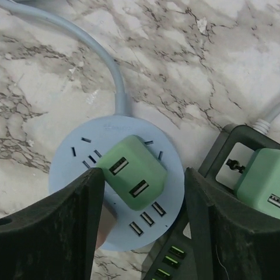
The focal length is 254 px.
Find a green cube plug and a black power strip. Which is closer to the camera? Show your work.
Green cube plug: pixel (134, 171), depth ≈ 14.6 cm
Black power strip: pixel (229, 140), depth ≈ 19.1 cm
Depths: 14.6 < 19.1
Closer to the camera: green cube plug
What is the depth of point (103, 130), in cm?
19.1
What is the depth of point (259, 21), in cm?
21.3
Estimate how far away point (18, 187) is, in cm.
23.1
